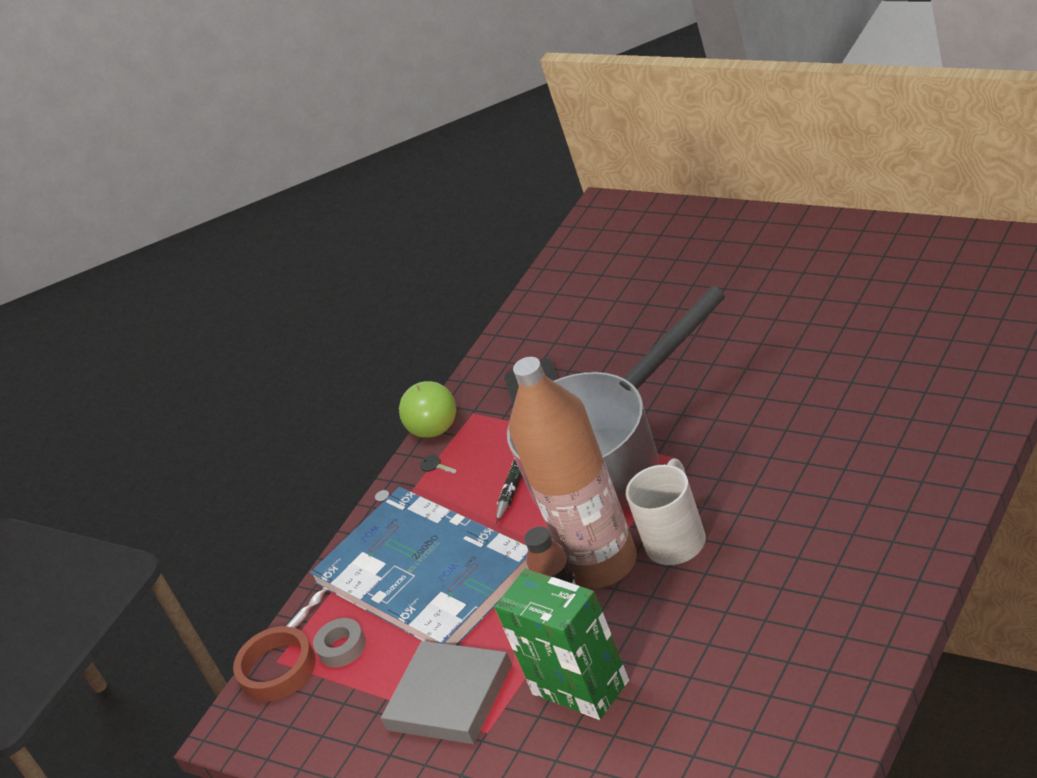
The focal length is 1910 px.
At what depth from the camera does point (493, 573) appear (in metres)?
2.262

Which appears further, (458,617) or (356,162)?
(356,162)

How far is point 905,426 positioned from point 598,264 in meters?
0.586

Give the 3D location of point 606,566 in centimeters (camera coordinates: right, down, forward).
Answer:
(10.1, 20.5, 220.3)

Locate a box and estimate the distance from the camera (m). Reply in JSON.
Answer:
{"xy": [562, 642], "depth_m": 2.002}

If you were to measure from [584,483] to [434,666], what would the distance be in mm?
274

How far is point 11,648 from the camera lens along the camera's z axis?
3200mm

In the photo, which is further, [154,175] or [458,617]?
[154,175]

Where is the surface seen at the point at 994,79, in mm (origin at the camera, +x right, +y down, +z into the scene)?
(587, -383, 2359)

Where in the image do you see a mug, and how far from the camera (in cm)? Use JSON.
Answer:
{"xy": [666, 513], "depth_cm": 216.4}

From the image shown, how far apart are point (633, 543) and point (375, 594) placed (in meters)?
0.318

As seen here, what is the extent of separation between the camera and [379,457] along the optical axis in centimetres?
402.7

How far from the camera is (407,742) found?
6.994 ft

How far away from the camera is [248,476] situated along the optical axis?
410.7 centimetres

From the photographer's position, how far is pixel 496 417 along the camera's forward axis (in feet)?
8.231

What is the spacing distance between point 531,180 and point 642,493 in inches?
98.45

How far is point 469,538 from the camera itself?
2.319 metres

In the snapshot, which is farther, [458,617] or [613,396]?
[613,396]

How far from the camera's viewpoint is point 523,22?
15.896 feet
